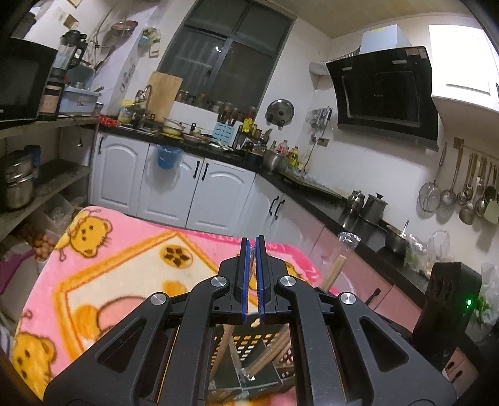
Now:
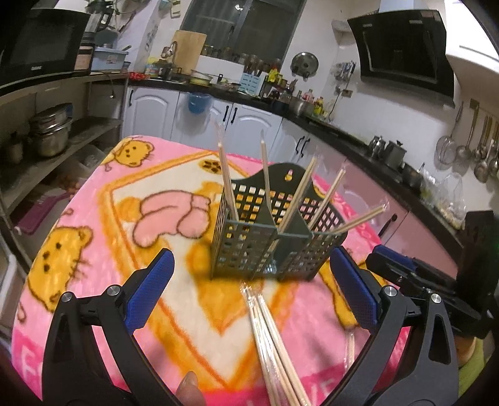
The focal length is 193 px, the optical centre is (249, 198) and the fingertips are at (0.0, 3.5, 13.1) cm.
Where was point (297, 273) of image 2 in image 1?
[270, 389]
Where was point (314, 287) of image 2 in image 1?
[288, 398]
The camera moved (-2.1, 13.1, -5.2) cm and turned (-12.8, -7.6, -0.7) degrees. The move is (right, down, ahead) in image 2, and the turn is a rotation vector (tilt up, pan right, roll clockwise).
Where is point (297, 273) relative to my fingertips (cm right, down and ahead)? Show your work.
Same point in image 1: (270, 389)
Lens distortion: too large to triangulate
Depth by eye ≈ 28.4 cm
Right of the camera ≈ 7.7 cm
Down from the camera ≈ 11.8 cm
Offset = (right, down, depth) − fingertips = (7.7, 11.8, 28.4) − (0.0, 3.5, 13.1) = (7.7, 8.3, 15.3) cm
Between the fingers? no
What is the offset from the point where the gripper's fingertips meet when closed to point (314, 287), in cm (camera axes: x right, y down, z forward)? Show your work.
Same point in image 1: (288, 398)
Lens distortion: too large to triangulate
Depth by eye ≈ 28.8 cm
Right of the camera ≈ 11.0 cm
Down from the camera ≈ 14.9 cm
Offset = (right, down, depth) − fingertips = (11.0, 14.9, 28.8) − (0.0, 3.5, 13.1) = (11.0, 11.4, 15.7) cm
Between the fingers? no
